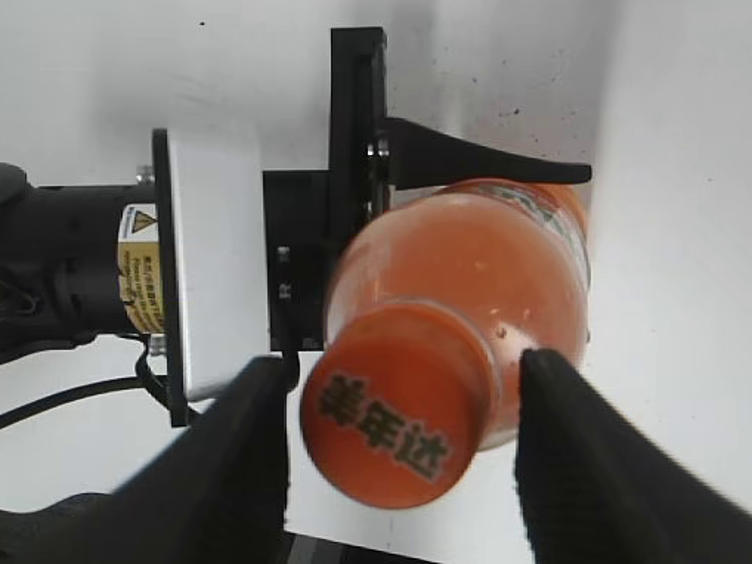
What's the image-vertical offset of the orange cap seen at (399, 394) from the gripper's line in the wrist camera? 12 millimetres up
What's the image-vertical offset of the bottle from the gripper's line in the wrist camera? 16 millimetres up
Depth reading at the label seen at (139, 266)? 227 millimetres
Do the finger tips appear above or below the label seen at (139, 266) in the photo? below
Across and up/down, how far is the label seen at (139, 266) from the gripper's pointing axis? 81 millimetres to the left and 24 millimetres down
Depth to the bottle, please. 129 millimetres
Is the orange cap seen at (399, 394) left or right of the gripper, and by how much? 1 millimetre to the left
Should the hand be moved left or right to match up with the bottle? right
